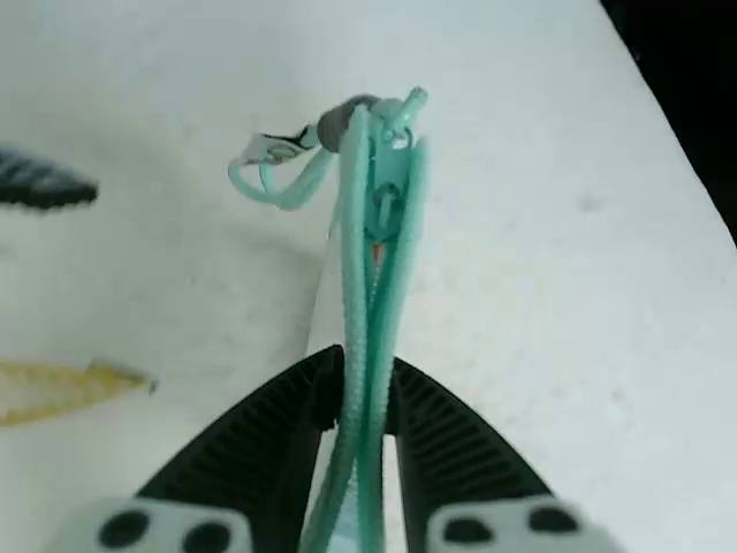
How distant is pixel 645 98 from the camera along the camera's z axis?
38.6cm

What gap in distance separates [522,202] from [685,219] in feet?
0.44

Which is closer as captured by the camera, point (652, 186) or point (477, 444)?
point (477, 444)

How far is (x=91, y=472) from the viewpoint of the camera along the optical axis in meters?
0.27

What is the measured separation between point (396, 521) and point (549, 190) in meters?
0.24

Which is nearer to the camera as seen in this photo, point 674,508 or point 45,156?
point 45,156

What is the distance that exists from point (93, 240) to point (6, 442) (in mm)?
110

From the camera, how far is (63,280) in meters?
0.28

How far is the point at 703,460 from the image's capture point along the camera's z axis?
372 millimetres

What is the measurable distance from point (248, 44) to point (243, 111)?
42mm

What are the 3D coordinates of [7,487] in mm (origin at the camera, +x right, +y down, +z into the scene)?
(-188, 106, 259)

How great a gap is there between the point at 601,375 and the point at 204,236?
0.899ft

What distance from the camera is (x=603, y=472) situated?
35.1 cm

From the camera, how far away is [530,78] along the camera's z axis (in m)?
0.36

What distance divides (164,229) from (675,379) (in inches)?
13.96

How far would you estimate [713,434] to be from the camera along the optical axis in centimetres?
37.6

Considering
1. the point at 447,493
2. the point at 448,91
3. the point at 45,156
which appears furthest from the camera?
the point at 448,91

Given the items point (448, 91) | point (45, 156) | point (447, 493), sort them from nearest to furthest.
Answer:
point (447, 493) < point (45, 156) < point (448, 91)

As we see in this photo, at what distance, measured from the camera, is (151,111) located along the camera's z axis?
0.30 meters

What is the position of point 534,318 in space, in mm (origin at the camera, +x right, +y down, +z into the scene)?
(103, 28, 347)

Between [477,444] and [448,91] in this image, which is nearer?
[477,444]

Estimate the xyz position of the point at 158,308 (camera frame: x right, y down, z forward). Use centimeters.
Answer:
(-12.2, 1.7, 28.7)

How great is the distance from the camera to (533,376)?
0.34m
